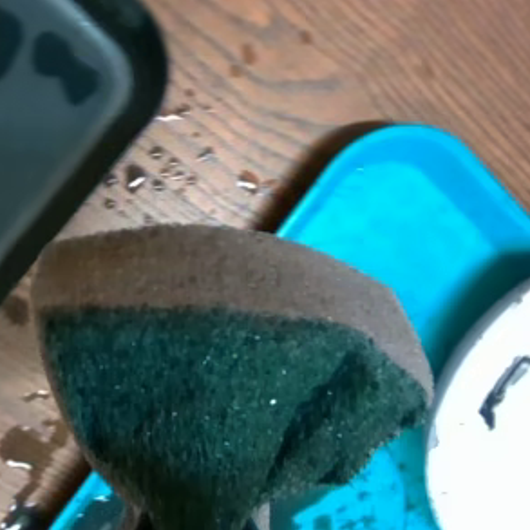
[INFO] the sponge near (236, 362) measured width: 4.1 cm.
